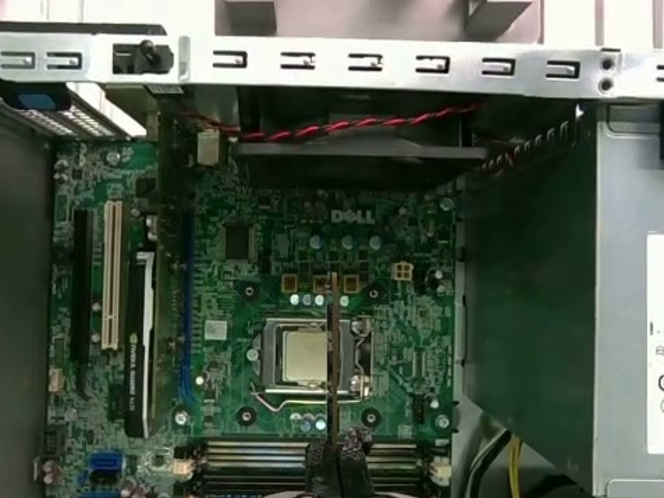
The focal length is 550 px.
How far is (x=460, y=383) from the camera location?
346mm

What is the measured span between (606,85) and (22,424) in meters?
0.32

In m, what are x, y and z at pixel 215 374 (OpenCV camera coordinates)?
(-0.070, 0.075, 0.326)

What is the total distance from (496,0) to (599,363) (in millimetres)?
216

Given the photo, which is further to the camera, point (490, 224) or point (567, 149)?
point (490, 224)

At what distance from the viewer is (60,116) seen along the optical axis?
0.27 m

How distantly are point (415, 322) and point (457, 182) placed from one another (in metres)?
0.09

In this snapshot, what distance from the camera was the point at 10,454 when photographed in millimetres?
279

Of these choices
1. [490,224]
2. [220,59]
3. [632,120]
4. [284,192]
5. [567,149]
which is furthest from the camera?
[284,192]

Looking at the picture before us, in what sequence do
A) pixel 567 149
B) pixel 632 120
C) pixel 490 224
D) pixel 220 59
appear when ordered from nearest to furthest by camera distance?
pixel 220 59 < pixel 632 120 < pixel 567 149 < pixel 490 224

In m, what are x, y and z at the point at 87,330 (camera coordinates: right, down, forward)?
(-0.144, 0.048, 0.316)

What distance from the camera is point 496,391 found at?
293 millimetres

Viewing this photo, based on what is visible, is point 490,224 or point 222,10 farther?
point 222,10

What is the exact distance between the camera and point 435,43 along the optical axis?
181mm

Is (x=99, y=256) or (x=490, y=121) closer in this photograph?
(x=490, y=121)

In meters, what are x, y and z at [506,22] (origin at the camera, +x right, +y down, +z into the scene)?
(0.106, -0.138, 0.341)

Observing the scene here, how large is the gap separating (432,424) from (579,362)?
14.6 cm

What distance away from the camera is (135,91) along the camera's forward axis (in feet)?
0.67

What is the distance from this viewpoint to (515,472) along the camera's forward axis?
0.31 metres

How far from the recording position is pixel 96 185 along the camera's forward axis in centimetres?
32.3

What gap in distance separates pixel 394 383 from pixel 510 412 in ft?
0.26

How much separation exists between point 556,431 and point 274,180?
0.525 feet

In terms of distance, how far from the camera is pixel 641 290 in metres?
0.20
